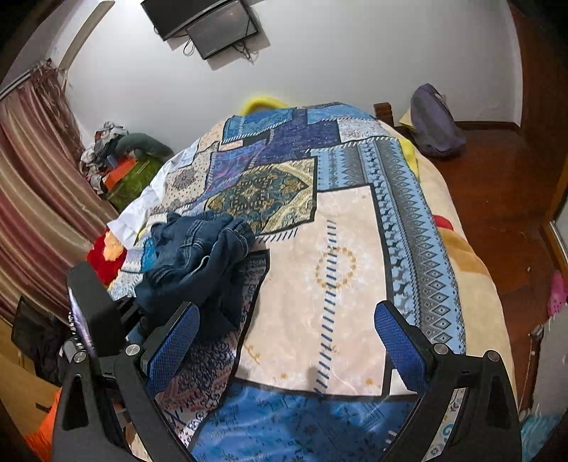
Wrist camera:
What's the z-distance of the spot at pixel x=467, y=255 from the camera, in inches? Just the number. 8.6
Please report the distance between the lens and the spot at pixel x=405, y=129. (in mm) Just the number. 1235
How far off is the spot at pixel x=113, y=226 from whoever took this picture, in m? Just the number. 0.667
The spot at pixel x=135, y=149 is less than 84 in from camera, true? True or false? true
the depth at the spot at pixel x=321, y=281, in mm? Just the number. 257
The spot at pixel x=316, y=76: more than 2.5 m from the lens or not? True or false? false
